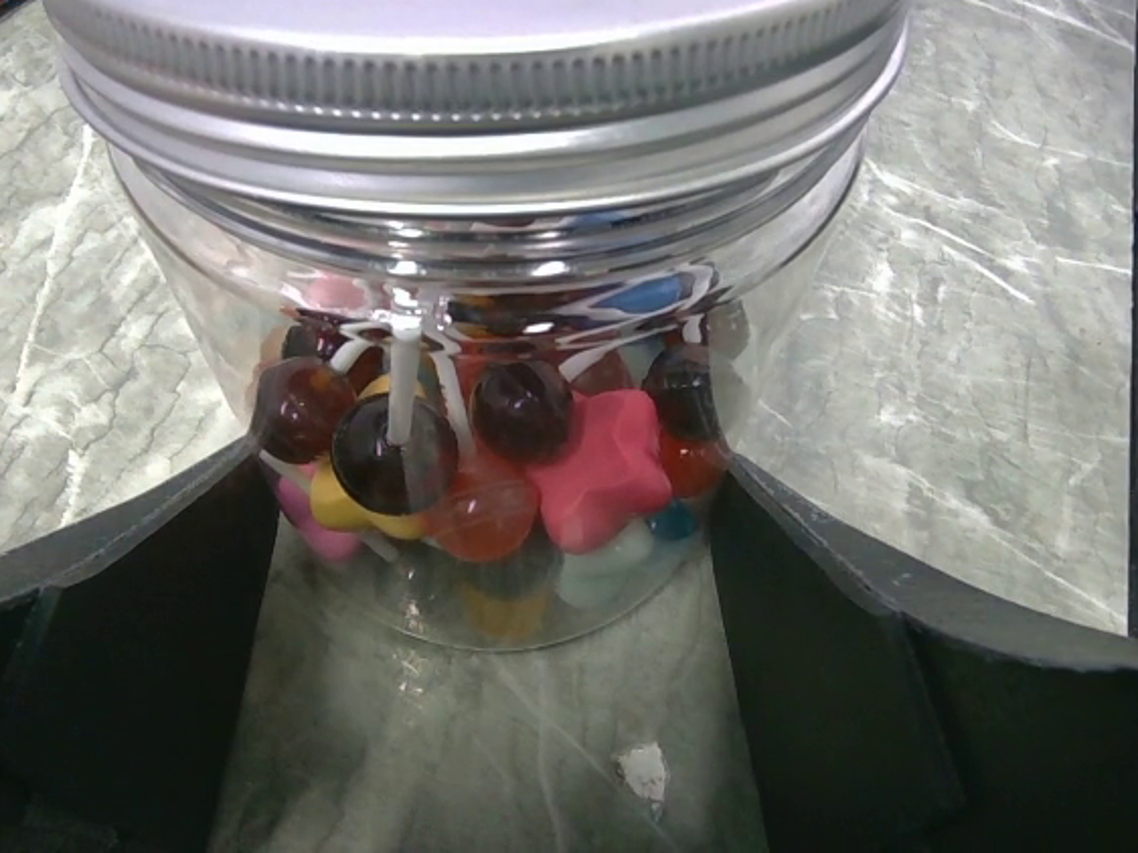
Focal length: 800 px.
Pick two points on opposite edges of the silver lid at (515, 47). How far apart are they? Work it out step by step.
Physical span: about 6.6 cm
Edges: (65, 47), (898, 47)
Span in the image = 898 - 65 = 833 px
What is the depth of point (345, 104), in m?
0.050
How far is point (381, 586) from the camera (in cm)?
12.0
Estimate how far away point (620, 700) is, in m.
0.132
